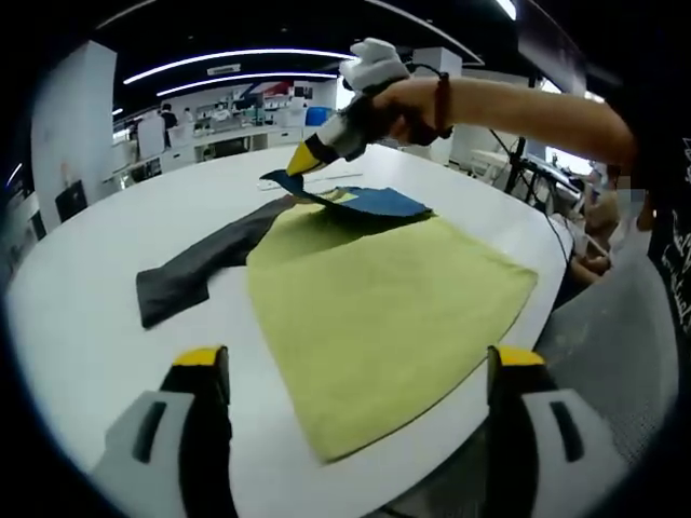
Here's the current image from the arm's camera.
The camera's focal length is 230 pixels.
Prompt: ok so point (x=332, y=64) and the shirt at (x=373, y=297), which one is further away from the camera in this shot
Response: Point (x=332, y=64)

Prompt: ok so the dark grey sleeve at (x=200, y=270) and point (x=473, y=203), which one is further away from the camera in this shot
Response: Point (x=473, y=203)

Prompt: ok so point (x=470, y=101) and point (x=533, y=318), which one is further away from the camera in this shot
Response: Point (x=533, y=318)

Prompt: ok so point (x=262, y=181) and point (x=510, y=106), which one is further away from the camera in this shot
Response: Point (x=262, y=181)

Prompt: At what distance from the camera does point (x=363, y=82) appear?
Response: 7.5 in

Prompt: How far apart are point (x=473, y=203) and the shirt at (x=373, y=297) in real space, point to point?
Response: 17.5 in

